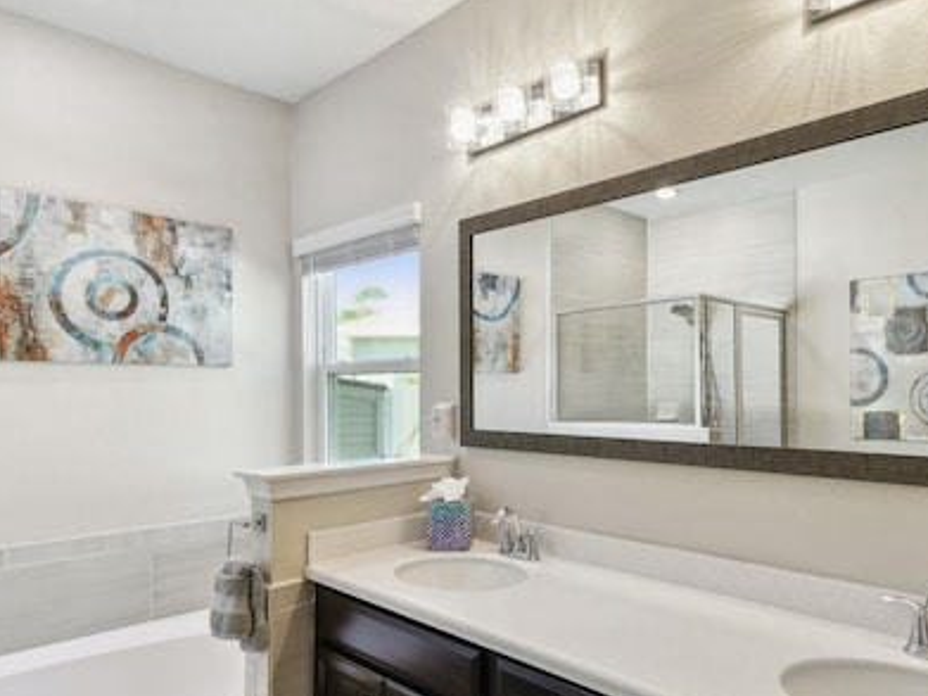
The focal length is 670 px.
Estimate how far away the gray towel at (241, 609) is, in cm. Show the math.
Endpoints: (242, 558), (242, 648)
Physical size ≈ 23.6 cm
Size in the image = 648 − 558 = 90 px
Depth = focal length × physical size / size in the image = 670 × 23.6 / 90 = 175.7 cm
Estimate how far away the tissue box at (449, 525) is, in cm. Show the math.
Endpoints: (449, 500), (449, 552)
Physical size ≈ 15.7 cm
Size in the image = 552 − 500 = 52 px
Depth = focal length × physical size / size in the image = 670 × 15.7 / 52 = 202.3 cm
